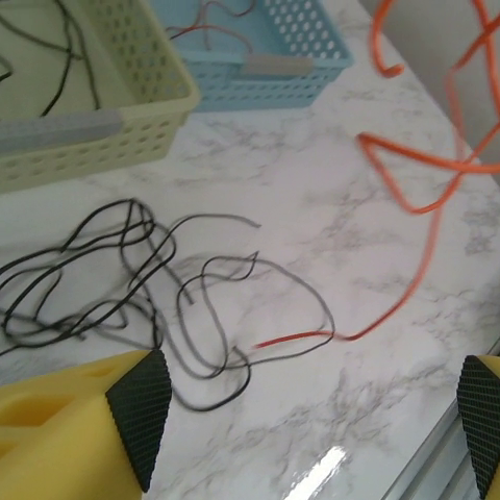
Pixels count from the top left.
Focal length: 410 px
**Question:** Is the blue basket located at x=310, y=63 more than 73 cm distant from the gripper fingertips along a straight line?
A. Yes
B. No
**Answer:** B

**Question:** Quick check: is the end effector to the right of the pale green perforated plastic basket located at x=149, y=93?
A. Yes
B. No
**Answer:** A

